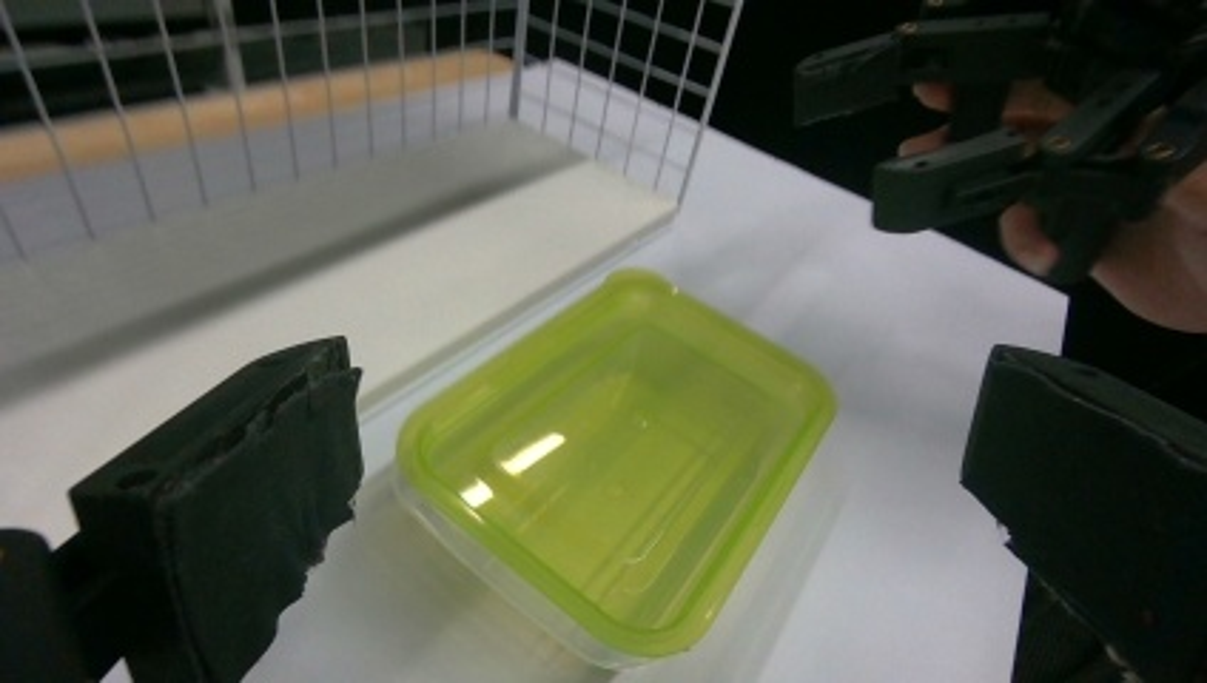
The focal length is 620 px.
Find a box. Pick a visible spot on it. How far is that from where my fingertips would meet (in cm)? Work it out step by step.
Where the fingertips would meet: pixel (659, 377), depth ≈ 11.2 cm
Box: pixel (613, 459), depth ≈ 26.4 cm
Ahead = object depth - fingertip depth = 26.4 - 11.2 = 15.2 cm
Right of the fingertips ≈ -0.5 cm
Down from the fingertips ≈ 4.4 cm
Straight-line distance = √(ahead² + right² + down²) = √(15.2² + (-0.5)² + 4.4²) = 15.8 cm
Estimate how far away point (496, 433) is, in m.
0.26
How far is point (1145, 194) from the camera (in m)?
0.18
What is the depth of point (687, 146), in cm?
50.8
